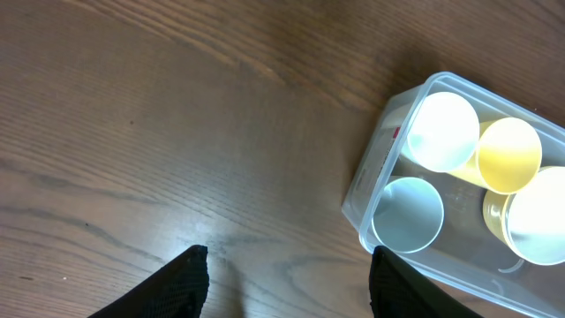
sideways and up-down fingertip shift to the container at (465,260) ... Right: 25.3 cm, then down: 22.8 cm.
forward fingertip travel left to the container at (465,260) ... 22.4 cm.
